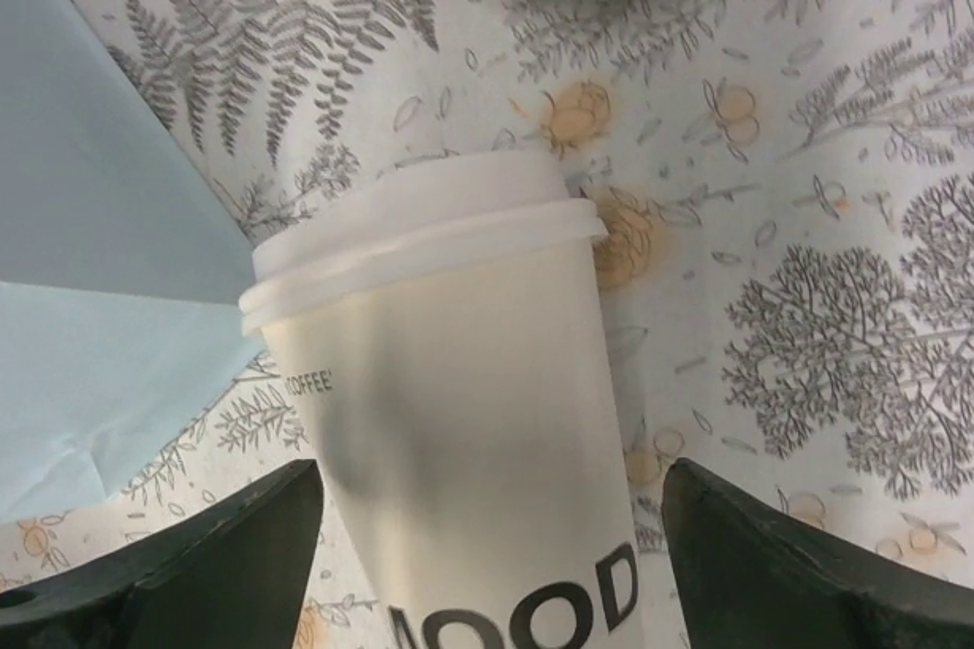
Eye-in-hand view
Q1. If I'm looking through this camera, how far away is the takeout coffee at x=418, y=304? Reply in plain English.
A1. Approximately 5.1 in.

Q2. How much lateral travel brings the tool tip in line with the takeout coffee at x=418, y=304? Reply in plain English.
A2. It comes to 0.5 in left.

